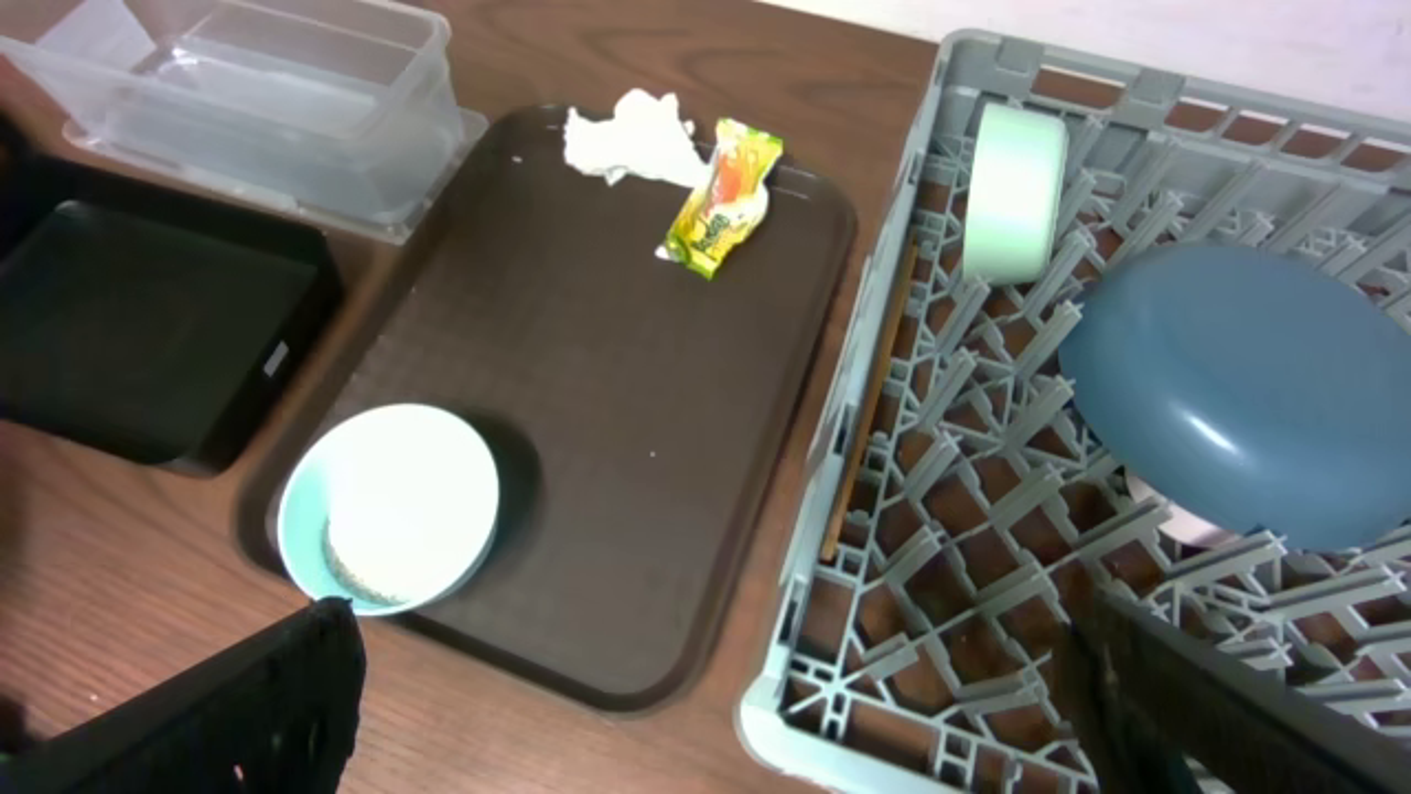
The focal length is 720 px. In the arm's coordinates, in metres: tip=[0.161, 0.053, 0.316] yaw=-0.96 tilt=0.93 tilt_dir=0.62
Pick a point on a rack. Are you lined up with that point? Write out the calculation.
Rack: at (927, 640)
Spot straight below the gripper: (702, 755)
Gap right in the picture: about 0.123 m
Gap up in the picture: about 0.057 m
Picture right, in the arm's axes = (cos(yaw), sin(yaw)) = (cos(-0.96), sin(-0.96)) = (0.574, -0.819)
Picture up, in the arm's axes = (-sin(yaw), cos(yaw)) = (0.819, 0.574)
Move = gap right * picture right + gap up * picture up = 0.123 * (0.574, -0.819) + 0.057 * (0.819, 0.574) = (0.117, -0.068) m
New position = tip + move = (0.161, 0.053) + (0.117, -0.068) = (0.278, -0.015) m
Distance to move = sqrt(0.117^2 + (-0.068)^2) = 0.135 m
Lined up (within 0.02 m)? 0.135 >= 0.02, so no
